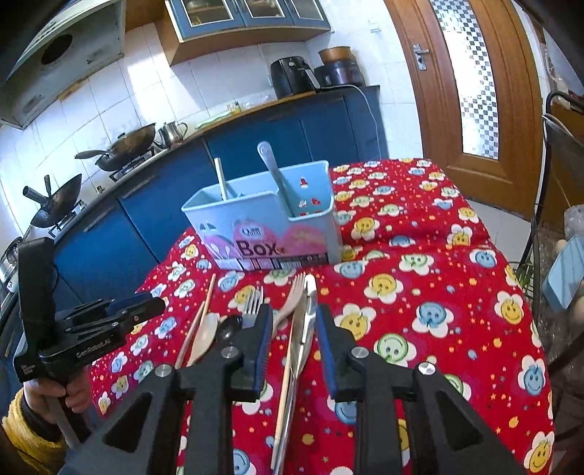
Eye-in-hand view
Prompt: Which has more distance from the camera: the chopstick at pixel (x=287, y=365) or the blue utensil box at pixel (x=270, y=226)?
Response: The blue utensil box

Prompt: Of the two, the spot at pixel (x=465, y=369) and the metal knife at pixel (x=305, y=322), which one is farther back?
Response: The metal knife at pixel (x=305, y=322)

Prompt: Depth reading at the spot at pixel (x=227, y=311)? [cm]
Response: 25.5 centimeters

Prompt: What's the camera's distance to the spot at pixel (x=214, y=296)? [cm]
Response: 28.4 centimeters

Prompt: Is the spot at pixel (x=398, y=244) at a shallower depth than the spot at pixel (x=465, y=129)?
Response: Yes

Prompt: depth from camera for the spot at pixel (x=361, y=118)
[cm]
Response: 117.3 centimeters

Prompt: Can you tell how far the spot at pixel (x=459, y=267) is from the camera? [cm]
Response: 19.0 centimeters

